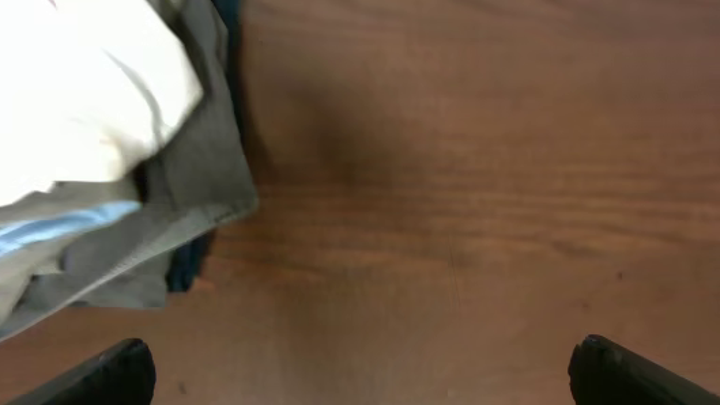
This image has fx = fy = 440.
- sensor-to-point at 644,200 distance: 0.344 m
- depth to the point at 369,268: 0.307 m
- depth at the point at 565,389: 0.291 m
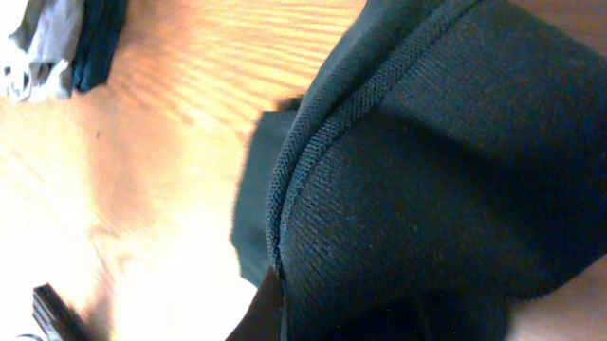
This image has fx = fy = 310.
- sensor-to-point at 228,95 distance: 0.290 m
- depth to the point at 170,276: 0.358 m
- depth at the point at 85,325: 0.493 m
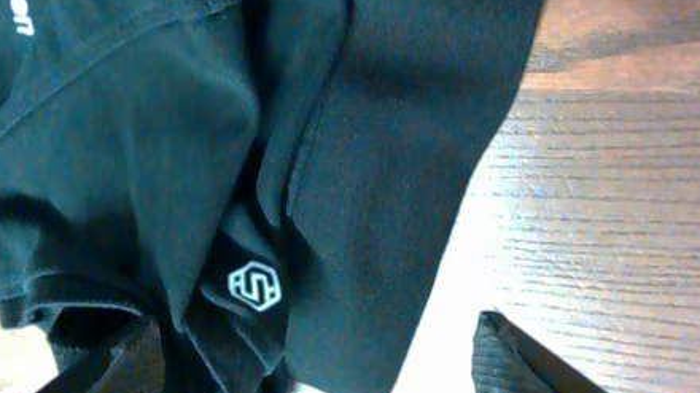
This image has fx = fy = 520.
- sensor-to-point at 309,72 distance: 0.167 m
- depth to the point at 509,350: 0.079 m
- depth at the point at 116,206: 0.199 m
